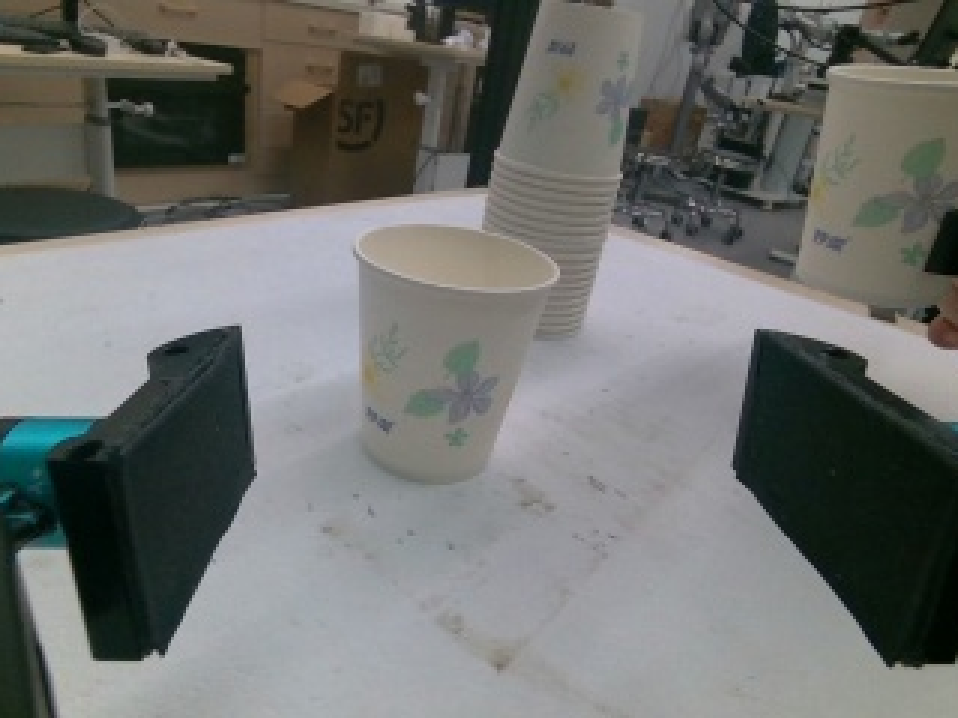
Prompt: Hey, how wide's the cup at (447, 399)? A rough figure will do. Write numbers in words.
Response: six centimetres

Prompt: Give the true size of the cup at (447, 399) along its longest axis. A rough figure will do. Write numbers in words.
Response: ten centimetres

Prompt: Range to the cup at (447, 399)? A rough figure will do. Write numbers in words.
Response: twenty-two centimetres

